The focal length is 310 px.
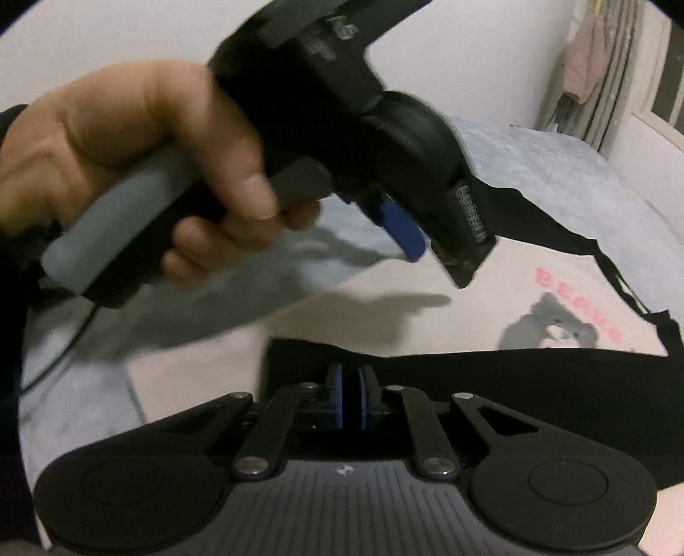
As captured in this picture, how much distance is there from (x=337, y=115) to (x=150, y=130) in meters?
0.064

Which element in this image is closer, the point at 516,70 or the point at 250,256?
the point at 250,256

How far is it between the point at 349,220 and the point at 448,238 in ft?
0.484

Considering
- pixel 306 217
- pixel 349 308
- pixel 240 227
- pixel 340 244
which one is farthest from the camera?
pixel 340 244

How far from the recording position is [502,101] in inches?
59.94

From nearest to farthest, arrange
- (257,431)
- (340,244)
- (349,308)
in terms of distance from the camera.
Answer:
1. (257,431)
2. (349,308)
3. (340,244)

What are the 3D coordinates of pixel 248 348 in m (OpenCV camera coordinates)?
(-0.050, 0.028, 0.160)

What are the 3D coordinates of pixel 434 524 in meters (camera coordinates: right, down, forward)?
(0.014, 0.036, 0.039)

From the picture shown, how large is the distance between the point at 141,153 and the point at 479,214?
13.0cm

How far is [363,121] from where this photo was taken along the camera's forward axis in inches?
3.59

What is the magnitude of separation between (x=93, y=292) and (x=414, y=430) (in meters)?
0.125

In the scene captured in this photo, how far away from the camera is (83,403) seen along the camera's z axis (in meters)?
0.116

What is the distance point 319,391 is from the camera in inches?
3.87

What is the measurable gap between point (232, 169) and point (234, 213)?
16 millimetres

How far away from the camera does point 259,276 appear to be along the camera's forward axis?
200mm

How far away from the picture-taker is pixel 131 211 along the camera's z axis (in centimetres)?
9.4

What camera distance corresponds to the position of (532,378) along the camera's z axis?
0.515 ft

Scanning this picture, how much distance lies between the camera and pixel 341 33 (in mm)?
78

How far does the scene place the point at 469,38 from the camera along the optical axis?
1.110 m

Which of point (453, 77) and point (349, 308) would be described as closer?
point (349, 308)

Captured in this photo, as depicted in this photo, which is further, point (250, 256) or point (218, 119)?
point (250, 256)

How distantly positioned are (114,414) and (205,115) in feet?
0.456

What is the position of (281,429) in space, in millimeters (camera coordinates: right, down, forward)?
(-15, 32, 69)
